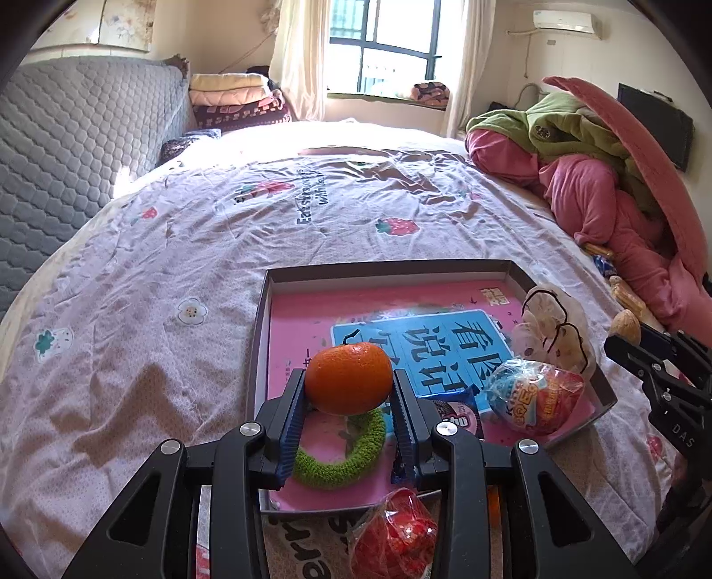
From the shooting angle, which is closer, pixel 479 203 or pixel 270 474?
pixel 270 474

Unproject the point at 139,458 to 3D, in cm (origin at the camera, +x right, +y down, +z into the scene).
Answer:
(-16.9, 12.1, 14.3)

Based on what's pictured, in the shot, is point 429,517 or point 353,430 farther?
point 353,430

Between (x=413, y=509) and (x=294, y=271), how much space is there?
24.3 cm

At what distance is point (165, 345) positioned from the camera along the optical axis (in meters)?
0.21

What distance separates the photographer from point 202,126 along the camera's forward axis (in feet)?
4.20

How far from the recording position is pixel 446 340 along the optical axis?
25.0cm

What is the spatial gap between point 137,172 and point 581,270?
130.1 cm

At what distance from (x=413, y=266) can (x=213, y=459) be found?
0.915 feet

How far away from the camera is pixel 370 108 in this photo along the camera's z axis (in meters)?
2.25

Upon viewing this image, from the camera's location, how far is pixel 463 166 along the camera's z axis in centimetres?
70.6

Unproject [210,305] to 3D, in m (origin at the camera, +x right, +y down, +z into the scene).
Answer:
(-0.149, 0.000, 0.262)

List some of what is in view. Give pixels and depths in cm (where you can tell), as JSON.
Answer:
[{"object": "green fuzzy ring", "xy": [352, 454]}, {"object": "orange mandarin", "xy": [349, 377], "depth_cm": 10.1}, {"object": "pink strawberry-print bed sheet", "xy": [178, 250], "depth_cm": 32.7}, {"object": "shallow box", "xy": [387, 267], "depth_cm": 30.1}]

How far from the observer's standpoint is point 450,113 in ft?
7.44

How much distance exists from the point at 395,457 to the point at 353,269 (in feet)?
0.65

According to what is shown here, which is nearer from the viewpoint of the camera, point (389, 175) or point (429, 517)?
point (429, 517)

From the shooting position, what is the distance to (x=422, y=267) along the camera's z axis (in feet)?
1.01

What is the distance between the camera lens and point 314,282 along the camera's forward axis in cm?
29.2
